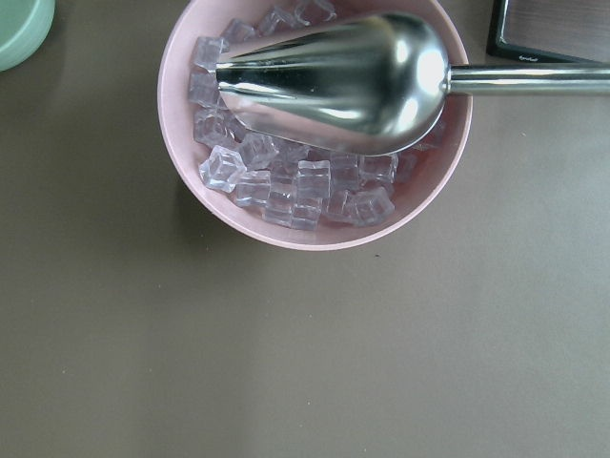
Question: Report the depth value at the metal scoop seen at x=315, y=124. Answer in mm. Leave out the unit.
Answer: 276

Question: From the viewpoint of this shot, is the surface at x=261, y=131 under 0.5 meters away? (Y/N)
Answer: Y

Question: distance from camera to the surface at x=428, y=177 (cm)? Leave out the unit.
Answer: 29

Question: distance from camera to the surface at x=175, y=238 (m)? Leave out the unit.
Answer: 0.36

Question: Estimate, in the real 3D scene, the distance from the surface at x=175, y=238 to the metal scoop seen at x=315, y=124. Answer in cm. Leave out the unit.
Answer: 16

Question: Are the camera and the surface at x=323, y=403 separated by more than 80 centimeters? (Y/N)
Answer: N

